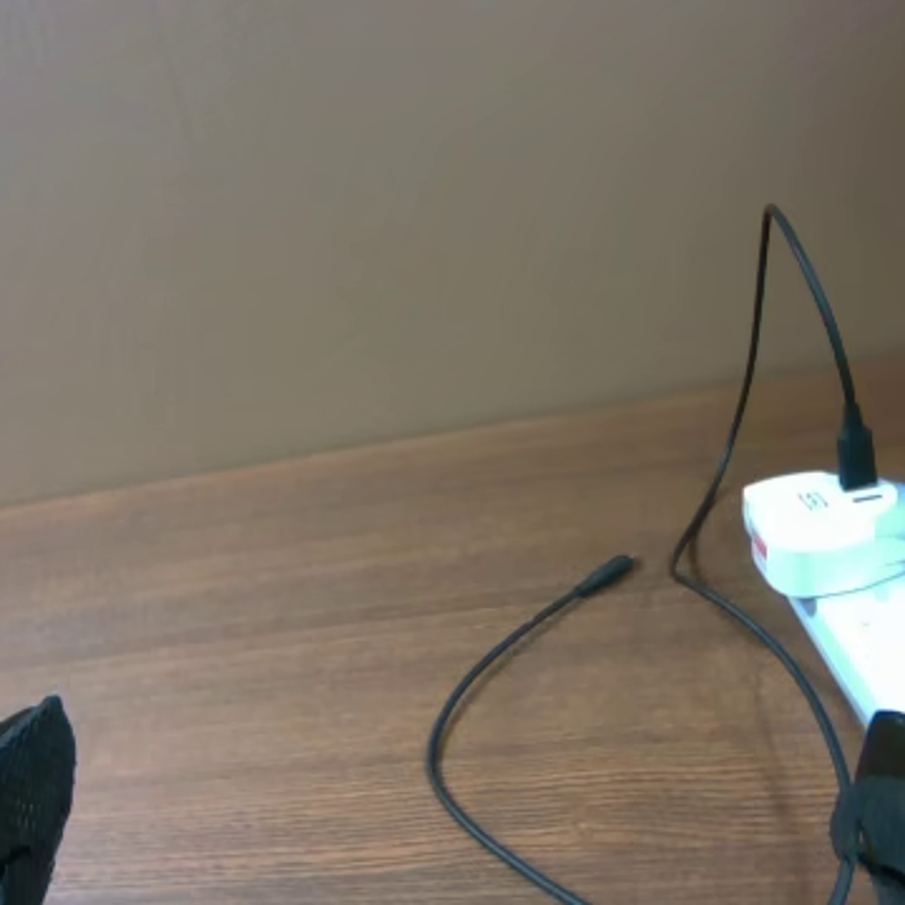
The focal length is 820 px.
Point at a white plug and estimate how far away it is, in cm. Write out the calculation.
Position in the image: (838, 539)
Opposite edges: (838, 481), (838, 592)
Span in the image = 592 - 481 = 111 px
Physical span ≈ 4.8 cm
Depth = focal length * physical span / span in the image = 820 * 4.8 / 111 = 35.5 cm
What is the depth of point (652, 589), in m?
0.411
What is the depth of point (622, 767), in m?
0.316
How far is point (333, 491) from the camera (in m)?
0.591
